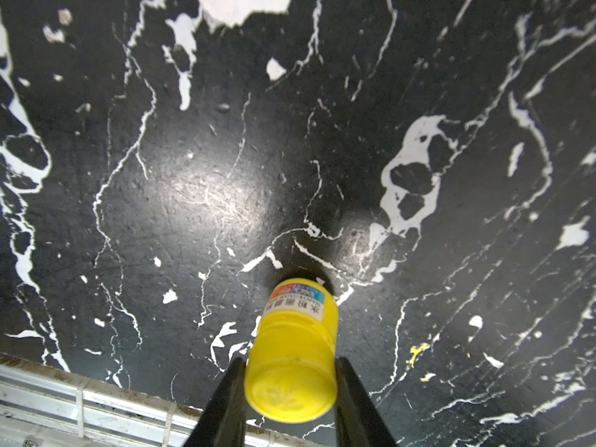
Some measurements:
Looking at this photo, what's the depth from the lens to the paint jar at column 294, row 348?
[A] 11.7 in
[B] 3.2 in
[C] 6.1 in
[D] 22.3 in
[B]
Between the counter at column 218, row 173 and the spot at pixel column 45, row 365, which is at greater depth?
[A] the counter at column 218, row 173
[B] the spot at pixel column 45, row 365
[B]
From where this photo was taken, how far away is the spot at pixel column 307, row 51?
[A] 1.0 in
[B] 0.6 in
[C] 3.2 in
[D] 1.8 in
[C]
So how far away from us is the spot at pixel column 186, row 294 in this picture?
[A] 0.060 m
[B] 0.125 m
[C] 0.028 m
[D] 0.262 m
[B]
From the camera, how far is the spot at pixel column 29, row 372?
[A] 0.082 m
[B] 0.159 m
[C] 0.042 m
[B]
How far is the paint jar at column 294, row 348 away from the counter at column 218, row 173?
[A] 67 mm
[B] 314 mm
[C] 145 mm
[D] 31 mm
[A]
